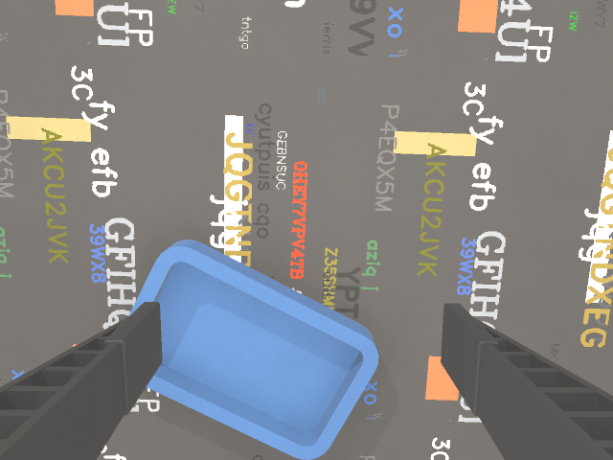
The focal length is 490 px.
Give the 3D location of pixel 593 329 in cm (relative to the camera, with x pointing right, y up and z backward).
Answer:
(14.6, -5.0, -24.8)

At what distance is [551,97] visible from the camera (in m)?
0.23

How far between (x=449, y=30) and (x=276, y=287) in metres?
0.14

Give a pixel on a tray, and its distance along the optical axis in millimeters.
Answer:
(255, 351), 246 millimeters

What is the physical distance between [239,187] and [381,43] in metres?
0.09

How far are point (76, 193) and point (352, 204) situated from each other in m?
0.13

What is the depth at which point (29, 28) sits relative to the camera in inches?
8.67

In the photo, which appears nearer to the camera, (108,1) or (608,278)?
(108,1)

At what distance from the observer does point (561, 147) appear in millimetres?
231

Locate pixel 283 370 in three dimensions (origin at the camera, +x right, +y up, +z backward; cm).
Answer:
(-1.1, -7.1, -24.7)

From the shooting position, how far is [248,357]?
246 millimetres

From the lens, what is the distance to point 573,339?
0.25m

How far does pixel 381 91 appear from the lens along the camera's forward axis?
22.6 centimetres

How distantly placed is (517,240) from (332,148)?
102mm

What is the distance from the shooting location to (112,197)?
234mm

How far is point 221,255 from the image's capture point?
23.6cm

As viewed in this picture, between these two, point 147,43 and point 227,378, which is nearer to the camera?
point 147,43
